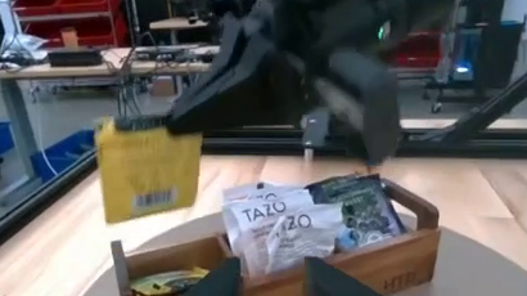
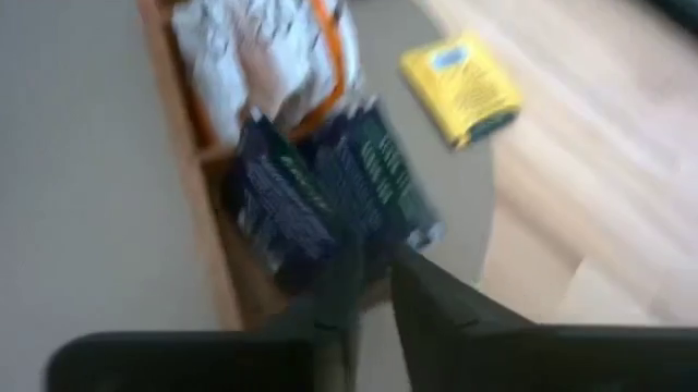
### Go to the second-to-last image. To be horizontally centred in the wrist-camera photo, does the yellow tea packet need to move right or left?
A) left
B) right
B) right

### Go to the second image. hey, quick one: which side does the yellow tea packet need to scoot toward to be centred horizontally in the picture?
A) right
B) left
B) left

